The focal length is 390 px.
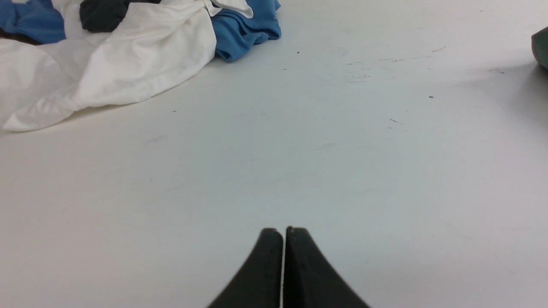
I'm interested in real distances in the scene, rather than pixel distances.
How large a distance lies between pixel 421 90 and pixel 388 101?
43mm

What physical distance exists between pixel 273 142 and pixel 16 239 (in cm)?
21.7

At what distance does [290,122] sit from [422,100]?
0.141 metres

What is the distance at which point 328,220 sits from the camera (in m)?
0.289

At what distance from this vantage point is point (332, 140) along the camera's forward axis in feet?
1.182

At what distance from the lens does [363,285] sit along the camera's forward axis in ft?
0.814

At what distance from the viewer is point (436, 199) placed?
300 mm

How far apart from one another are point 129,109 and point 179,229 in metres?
0.186

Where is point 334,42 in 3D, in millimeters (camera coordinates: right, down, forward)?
(78, -156, 519)

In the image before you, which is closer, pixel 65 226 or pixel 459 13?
pixel 65 226

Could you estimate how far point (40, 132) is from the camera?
0.388m

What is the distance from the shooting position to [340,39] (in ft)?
1.721

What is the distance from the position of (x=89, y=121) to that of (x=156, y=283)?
221 mm

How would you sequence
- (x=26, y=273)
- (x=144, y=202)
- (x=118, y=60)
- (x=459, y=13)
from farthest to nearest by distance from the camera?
(x=459, y=13)
(x=118, y=60)
(x=144, y=202)
(x=26, y=273)

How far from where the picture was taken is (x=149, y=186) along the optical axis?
32.5 cm

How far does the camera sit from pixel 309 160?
0.341 m

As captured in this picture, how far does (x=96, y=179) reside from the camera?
33.4 centimetres

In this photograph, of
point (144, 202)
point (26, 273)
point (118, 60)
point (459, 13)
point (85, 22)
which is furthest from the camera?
point (459, 13)

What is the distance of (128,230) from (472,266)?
0.243 m

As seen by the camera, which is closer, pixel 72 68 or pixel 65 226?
pixel 65 226

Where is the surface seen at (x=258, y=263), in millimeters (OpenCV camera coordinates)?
(-4, 25, 92)

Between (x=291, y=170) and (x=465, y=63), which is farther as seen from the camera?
(x=465, y=63)

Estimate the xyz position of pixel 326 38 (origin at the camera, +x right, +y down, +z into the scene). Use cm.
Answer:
(6.9, -16.4, 52.9)
